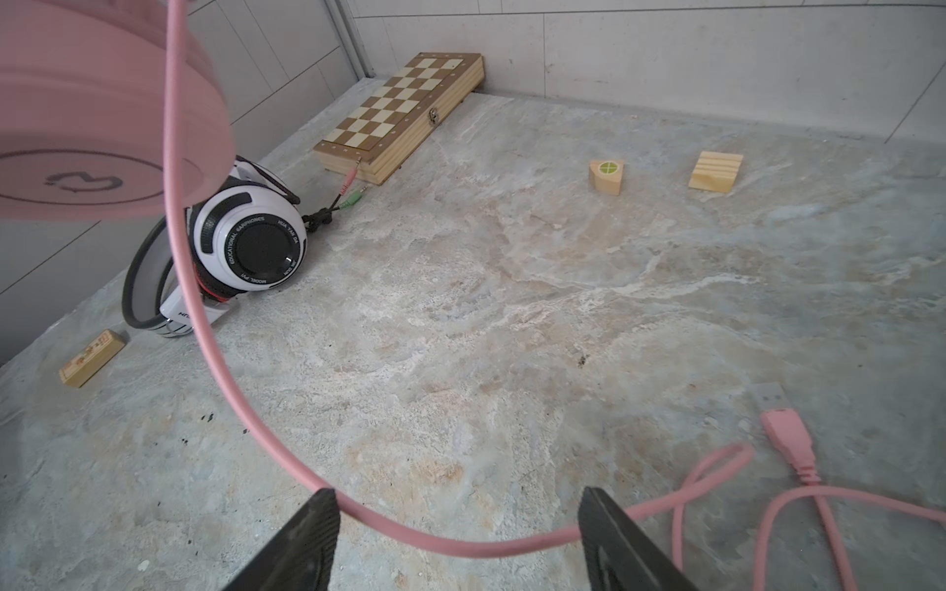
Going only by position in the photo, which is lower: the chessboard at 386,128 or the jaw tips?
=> the jaw tips
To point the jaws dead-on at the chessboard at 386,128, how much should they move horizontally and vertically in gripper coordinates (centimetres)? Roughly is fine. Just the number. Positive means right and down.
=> [-8, -10]
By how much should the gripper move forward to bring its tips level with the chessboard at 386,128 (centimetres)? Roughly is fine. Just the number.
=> 42
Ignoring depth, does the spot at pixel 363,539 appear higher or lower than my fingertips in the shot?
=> lower
